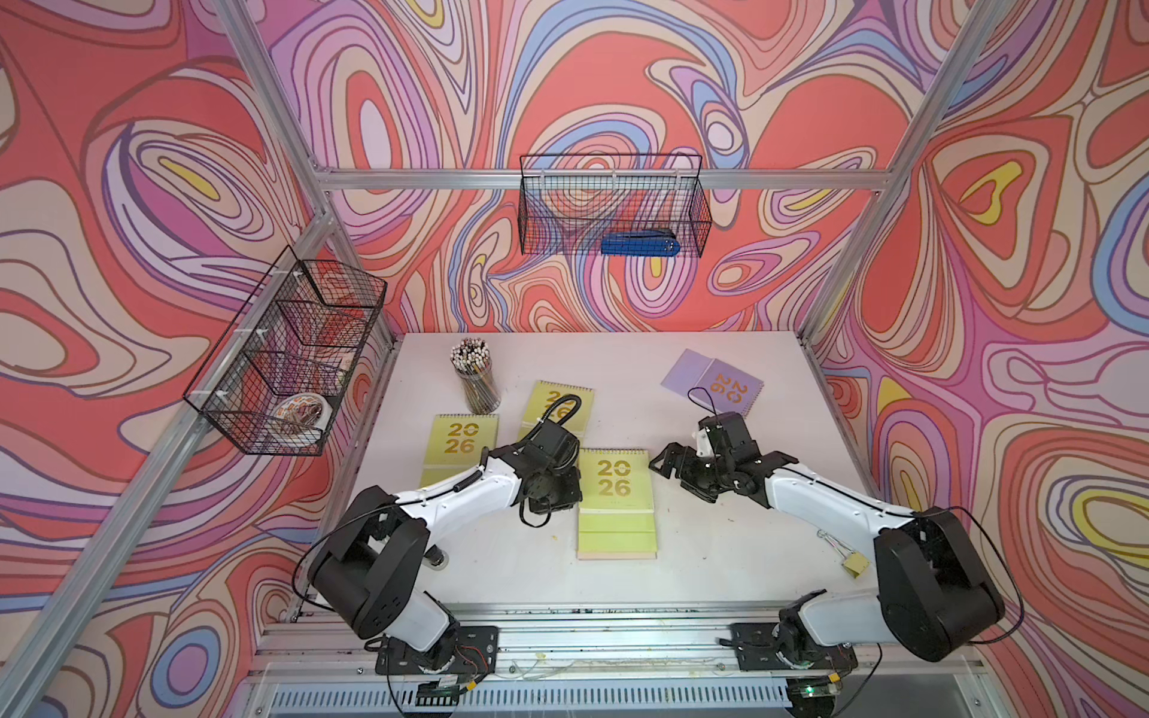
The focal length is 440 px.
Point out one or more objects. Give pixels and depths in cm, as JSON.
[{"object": "peach 2026 calendar", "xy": [583, 556], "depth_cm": 84.9}, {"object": "clear cup of coloured pencils", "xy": [471, 358], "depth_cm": 92.7}, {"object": "beige and black stapler", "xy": [432, 557], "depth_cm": 81.4}]
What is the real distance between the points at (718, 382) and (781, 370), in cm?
18.5
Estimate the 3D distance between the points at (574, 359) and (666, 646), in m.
0.735
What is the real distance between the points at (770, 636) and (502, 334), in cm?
94.1
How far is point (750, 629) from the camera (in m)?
0.765
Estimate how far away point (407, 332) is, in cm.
124.7
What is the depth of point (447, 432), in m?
1.011
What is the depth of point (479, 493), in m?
0.553
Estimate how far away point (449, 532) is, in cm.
51.8
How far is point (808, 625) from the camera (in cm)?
63.5
